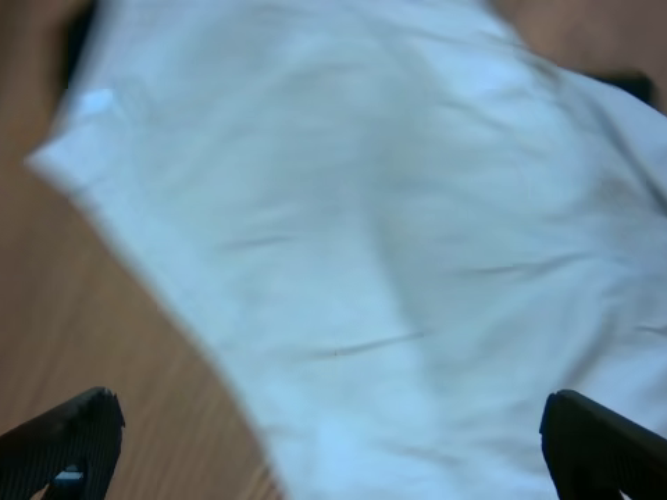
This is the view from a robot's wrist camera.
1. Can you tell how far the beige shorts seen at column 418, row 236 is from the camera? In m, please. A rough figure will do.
0.23 meters
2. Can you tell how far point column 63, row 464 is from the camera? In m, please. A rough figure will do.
0.08 meters
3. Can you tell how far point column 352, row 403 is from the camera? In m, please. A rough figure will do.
0.26 meters
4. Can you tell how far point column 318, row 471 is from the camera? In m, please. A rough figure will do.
0.31 meters
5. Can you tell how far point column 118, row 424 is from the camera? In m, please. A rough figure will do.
0.09 meters
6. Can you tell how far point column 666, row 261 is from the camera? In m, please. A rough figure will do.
0.22 meters
